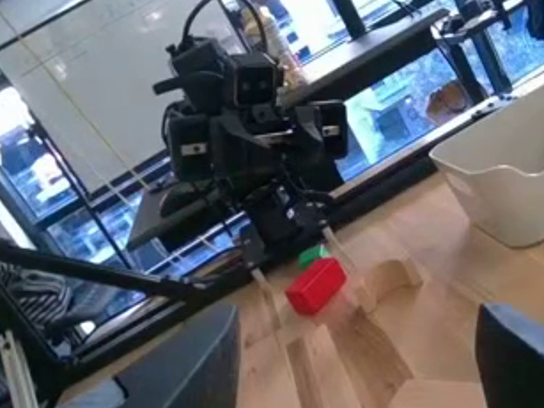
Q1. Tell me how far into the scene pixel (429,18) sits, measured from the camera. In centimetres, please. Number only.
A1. 121.5

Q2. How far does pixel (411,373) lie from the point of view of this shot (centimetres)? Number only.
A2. 40.6

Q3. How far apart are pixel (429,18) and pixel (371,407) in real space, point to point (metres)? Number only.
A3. 1.012

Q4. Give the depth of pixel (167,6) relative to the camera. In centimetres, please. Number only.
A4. 295.3

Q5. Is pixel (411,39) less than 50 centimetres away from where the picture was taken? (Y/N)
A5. N

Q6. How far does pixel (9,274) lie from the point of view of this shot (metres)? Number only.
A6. 0.799

